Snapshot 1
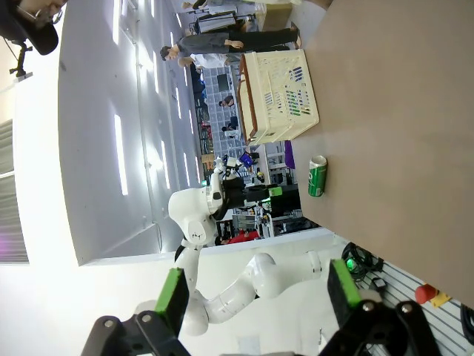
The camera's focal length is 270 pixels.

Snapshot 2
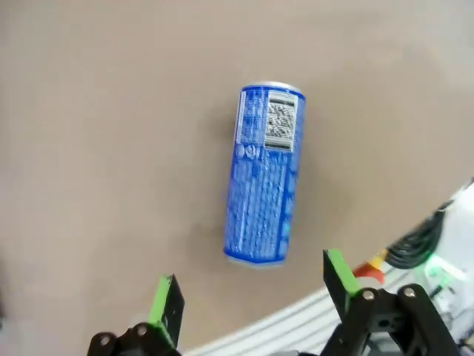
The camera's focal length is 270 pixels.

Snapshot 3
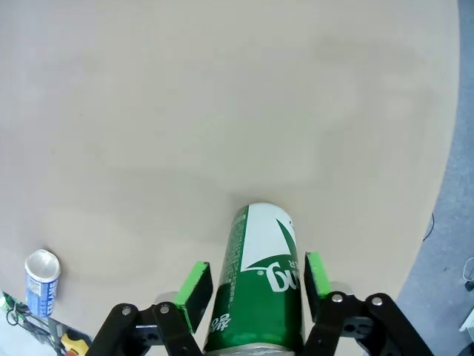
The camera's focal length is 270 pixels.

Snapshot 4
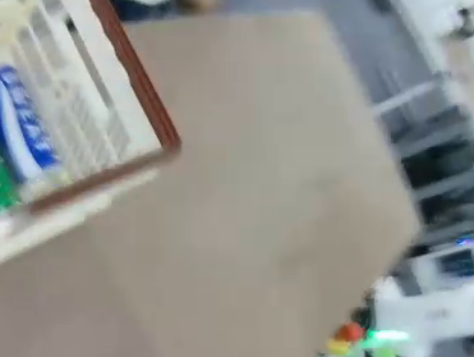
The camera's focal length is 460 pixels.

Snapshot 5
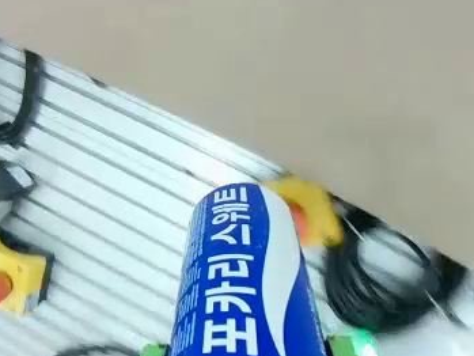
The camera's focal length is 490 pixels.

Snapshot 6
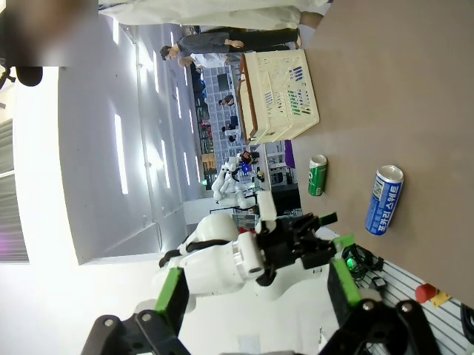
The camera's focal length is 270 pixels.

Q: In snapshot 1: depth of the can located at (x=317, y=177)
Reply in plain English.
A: Somewhere near 0.80 meters.
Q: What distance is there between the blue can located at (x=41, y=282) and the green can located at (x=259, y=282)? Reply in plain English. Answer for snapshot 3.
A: The distance is about 0.31 meters.
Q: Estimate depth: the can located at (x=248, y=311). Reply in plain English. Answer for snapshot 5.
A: Maybe 0.12 meters.
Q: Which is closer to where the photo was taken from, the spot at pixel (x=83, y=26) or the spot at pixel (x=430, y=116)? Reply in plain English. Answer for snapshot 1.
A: The nearer one is the spot at pixel (x=430, y=116).
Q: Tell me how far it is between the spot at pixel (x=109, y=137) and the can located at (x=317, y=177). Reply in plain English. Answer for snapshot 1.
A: Looks like 2.63 meters.
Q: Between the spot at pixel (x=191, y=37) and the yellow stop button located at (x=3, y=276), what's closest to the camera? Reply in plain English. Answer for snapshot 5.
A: Should be the spot at pixel (x=191, y=37).
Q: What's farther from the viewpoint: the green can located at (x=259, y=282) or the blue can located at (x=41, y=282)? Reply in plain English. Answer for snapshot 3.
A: The blue can.
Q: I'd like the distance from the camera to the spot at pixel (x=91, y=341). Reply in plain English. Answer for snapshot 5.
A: 0.59 meters, roughly.
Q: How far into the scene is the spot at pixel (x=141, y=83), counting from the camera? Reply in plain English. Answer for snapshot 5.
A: Around 0.40 meters.
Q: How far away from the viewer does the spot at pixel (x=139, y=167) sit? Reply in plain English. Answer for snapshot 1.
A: Around 3.43 meters.
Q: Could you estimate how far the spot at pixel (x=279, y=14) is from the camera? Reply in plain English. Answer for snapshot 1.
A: The depth is 3.15 meters.
